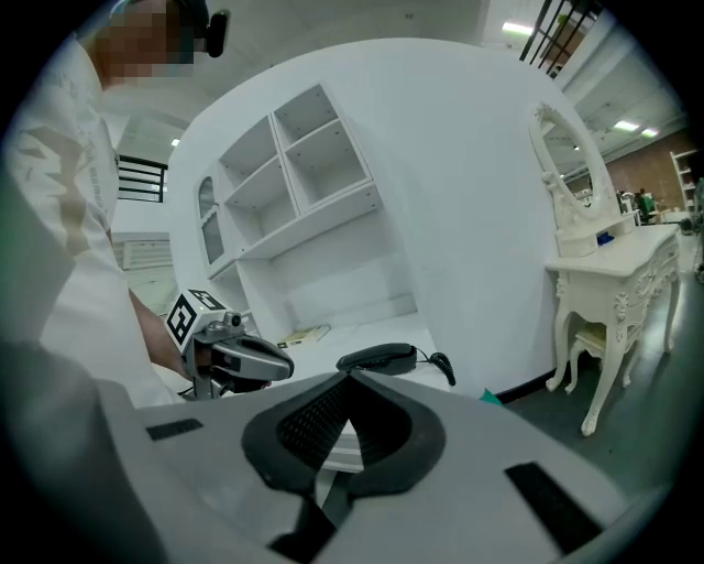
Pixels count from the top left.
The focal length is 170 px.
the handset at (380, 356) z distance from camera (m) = 0.34
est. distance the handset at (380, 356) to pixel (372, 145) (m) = 0.87
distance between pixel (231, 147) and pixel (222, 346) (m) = 1.03
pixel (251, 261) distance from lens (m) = 0.76
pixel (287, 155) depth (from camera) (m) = 0.55
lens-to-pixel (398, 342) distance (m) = 0.49
